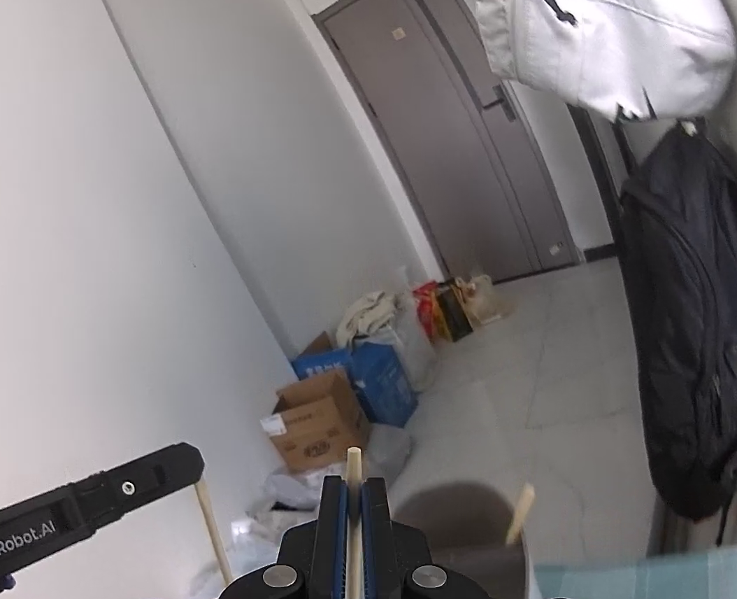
**Question:** depth of the spot at (51, 460)
I need it in cm. Leave out the unit.
**Answer:** 75.4

**Question:** farther from camera: the spot at (504, 231) than the spot at (211, 582)? Write 1 for yes and 0 for no.
**Answer:** 1

**Question:** i need the depth for the spot at (66, 332)
I need it in cm. Leave out the unit.
**Answer:** 88.1

**Question:** Give me the depth of the spot at (142, 259). I need it in cm. Leave out the unit.
**Answer:** 112.1

**Question:** Let me check the distance from the spot at (504, 231) to the spot at (373, 455). I need it in cm. Leave out the unit.
**Answer:** 170.1

**Question:** Along the viewing direction, how far away is the spot at (373, 455) in cm? Leave out the unit.
**Answer:** 122.4

**Question:** How far is it from the spot at (142, 259) over to the spot at (211, 582) in cm? Leave out the unit.
**Answer:** 89.9

**Question:** What's the distance to the spot at (312, 538) from the camera position in cm? Leave out the unit.
**Answer:** 8.6

